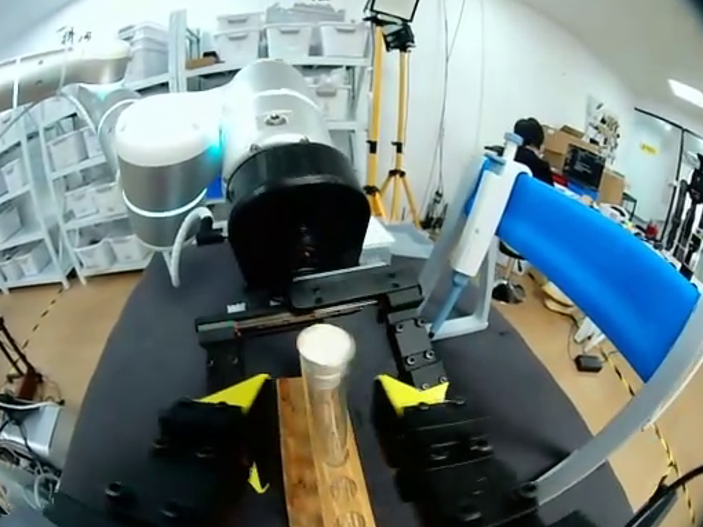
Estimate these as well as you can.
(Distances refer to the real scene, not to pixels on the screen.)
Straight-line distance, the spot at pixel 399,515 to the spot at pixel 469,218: 0.30 metres.
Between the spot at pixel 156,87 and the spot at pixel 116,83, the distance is 1.77 metres.
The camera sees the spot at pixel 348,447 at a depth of 0.19 metres.
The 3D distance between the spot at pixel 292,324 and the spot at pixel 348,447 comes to 0.11 metres.
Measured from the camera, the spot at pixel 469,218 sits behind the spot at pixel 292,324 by 0.09 metres.
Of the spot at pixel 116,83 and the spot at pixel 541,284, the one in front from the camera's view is the spot at pixel 116,83.
